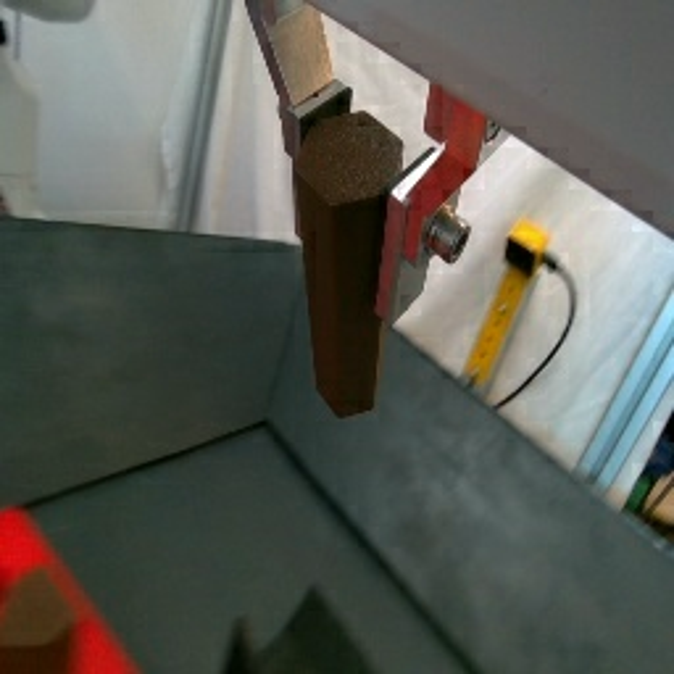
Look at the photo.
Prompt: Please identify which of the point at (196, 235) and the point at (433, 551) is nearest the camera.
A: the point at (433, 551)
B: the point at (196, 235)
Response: A

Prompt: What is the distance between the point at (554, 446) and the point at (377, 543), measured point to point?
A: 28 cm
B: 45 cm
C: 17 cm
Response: A

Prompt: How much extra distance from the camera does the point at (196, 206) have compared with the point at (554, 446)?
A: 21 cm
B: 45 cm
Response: B

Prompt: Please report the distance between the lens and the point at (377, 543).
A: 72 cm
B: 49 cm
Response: B

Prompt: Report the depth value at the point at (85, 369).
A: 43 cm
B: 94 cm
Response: A

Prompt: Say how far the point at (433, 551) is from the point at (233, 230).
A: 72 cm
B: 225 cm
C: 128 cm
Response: A

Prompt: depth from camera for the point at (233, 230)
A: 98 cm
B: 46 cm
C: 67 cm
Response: A

